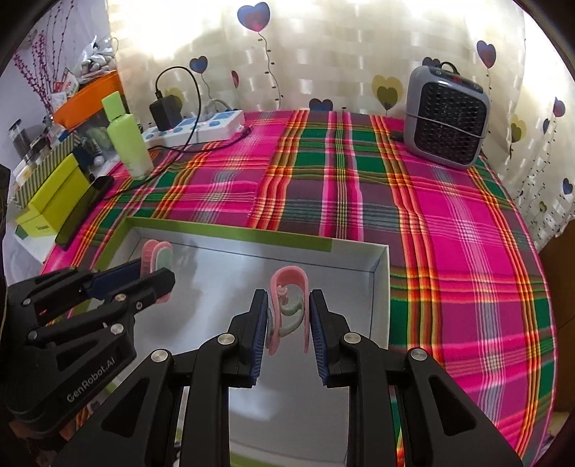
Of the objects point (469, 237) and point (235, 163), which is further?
point (235, 163)

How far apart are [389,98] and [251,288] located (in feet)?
1.396

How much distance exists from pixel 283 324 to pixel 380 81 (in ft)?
1.464

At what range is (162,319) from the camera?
15.3cm

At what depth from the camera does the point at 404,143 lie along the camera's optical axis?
0.275m

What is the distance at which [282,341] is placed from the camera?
0.452 ft

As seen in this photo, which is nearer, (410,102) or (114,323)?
(114,323)

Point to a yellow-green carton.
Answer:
[54,200]

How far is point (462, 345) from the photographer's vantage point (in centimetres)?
11.2

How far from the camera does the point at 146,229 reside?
0.191 meters

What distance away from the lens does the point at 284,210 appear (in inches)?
8.28

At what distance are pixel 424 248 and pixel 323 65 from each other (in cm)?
36.7

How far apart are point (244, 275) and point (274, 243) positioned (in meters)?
0.037

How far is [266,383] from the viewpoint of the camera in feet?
0.398

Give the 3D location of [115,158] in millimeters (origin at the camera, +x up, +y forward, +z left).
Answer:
(203, 399, 418)

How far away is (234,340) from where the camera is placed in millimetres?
76

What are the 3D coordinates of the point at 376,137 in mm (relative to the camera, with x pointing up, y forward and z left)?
(158, 289, -137)

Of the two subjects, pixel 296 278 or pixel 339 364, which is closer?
pixel 339 364
